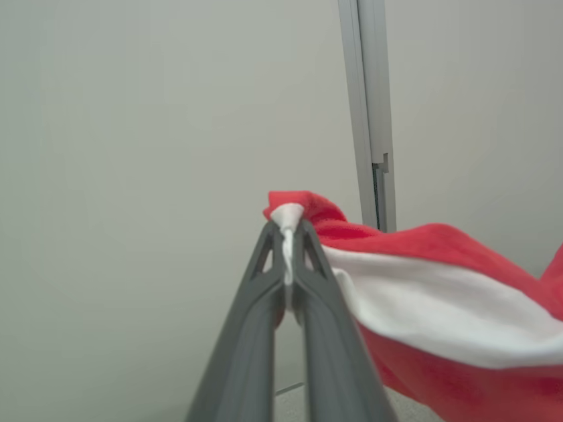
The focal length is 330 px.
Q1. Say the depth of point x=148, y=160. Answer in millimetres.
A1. 467

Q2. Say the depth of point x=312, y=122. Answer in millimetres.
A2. 495

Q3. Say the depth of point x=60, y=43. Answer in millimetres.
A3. 401

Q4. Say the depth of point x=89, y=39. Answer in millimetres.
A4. 405

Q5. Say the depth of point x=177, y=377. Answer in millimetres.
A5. 607

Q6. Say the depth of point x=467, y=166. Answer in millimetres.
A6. 581

